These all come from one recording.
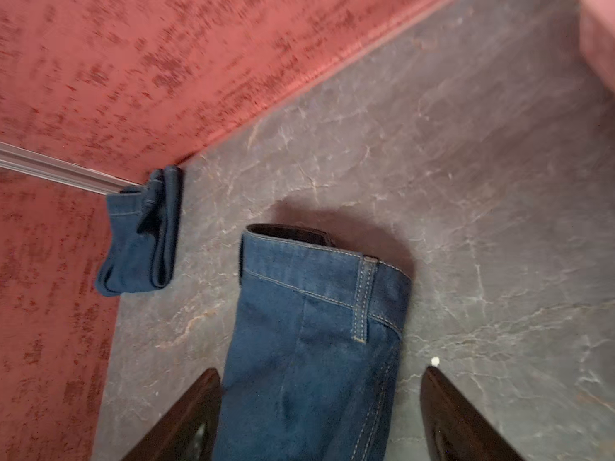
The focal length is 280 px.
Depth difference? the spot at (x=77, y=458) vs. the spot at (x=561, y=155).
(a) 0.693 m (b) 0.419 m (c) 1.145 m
(b)
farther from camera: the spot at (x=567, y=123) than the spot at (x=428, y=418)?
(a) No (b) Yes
(b)
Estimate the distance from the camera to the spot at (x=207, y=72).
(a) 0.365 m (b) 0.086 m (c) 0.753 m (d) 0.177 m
(a)
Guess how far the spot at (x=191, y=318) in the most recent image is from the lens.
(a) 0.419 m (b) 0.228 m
(a)
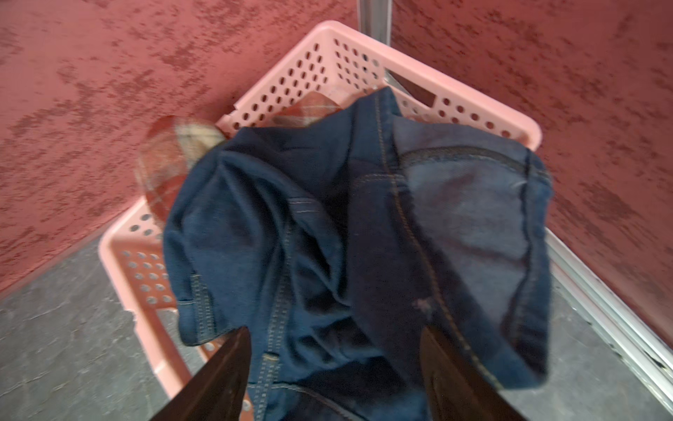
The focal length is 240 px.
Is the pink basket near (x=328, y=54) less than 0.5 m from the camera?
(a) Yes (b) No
(a)
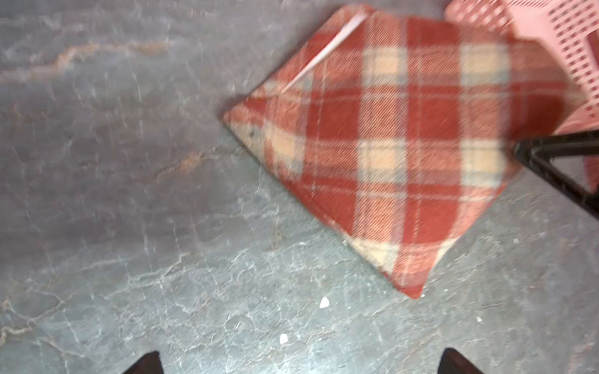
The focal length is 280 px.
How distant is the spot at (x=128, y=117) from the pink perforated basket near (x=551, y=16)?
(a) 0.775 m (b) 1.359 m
(a)
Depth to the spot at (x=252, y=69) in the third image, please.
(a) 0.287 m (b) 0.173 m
(a)
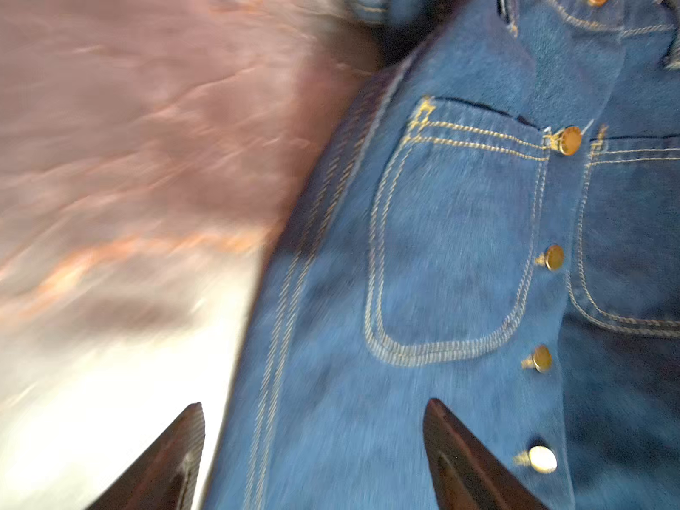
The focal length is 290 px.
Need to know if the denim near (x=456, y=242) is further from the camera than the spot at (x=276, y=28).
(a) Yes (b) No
(a)
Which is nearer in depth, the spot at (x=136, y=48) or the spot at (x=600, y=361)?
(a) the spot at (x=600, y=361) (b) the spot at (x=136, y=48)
(b)
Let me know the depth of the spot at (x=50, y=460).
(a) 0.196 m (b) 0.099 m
(b)
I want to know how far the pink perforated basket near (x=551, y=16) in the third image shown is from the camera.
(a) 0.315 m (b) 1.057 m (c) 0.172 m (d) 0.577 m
(d)
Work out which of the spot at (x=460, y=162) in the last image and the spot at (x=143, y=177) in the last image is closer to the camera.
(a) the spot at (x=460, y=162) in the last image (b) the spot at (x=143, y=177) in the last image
(b)
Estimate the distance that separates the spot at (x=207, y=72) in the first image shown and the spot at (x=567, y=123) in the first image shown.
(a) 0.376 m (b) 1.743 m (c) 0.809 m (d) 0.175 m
(a)
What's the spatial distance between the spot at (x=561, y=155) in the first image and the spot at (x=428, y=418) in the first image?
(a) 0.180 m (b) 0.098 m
(a)
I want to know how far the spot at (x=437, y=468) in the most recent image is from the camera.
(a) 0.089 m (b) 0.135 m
(a)
